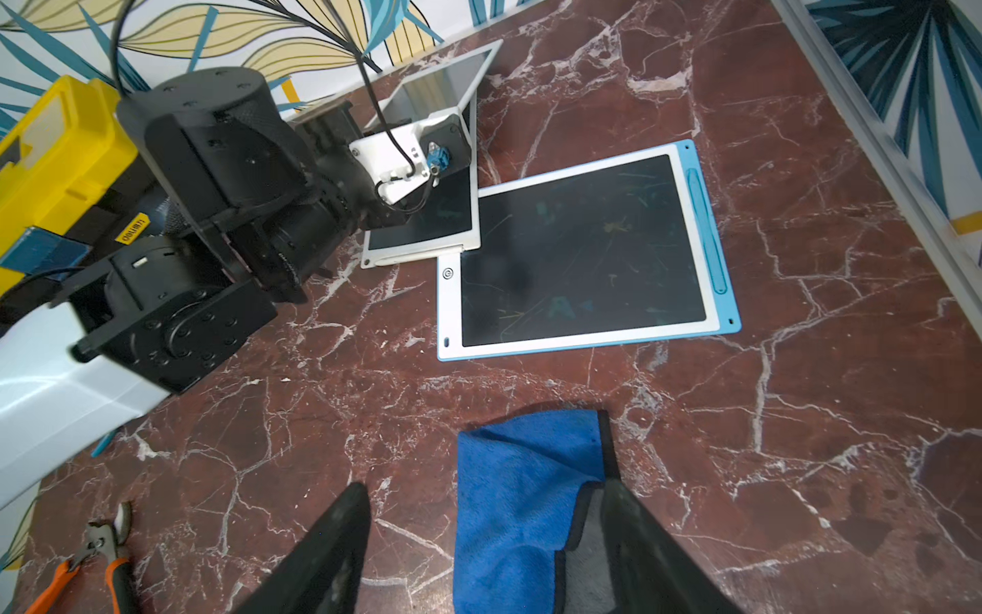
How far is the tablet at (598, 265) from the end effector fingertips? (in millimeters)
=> 295 millimeters.
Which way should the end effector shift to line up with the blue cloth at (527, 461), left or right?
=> I'm going with right.
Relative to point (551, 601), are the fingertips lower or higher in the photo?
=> In the photo, the fingertips appear higher than point (551, 601).
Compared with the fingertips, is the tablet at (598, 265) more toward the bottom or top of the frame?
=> The tablet at (598, 265) is closer to the top edge than the fingertips.
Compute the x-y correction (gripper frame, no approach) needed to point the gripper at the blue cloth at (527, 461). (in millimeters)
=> The gripper should go 36 millimeters to the right and 161 millimeters down.
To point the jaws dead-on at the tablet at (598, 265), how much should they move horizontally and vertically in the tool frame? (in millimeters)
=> To line the gripper up with the tablet at (598, 265) in its own frame, it should move 115 millimeters to the right and 38 millimeters down.
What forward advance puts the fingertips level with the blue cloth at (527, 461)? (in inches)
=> About 5.8 inches, forward only.
